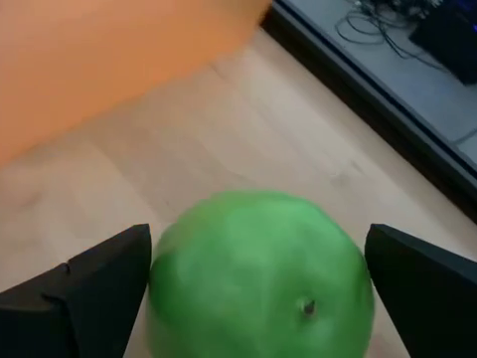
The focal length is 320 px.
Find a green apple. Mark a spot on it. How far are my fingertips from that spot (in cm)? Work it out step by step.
Where the fingertips would meet: pixel (257, 235), depth ≈ 10.9 cm
Green apple: pixel (260, 288), depth ≈ 8.0 cm
Forward = object depth − fingertip depth = 8.0 − 10.9 = -2.9 cm
Right of the fingertips ≈ -0.2 cm
Down from the fingertips ≈ 0.8 cm
Total distance = √(forward² + right² + down²) = √((-2.9)² + (-0.2)² + 0.8²) = 3.0 cm
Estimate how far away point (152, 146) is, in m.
0.176
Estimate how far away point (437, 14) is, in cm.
177.2
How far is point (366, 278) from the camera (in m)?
0.094
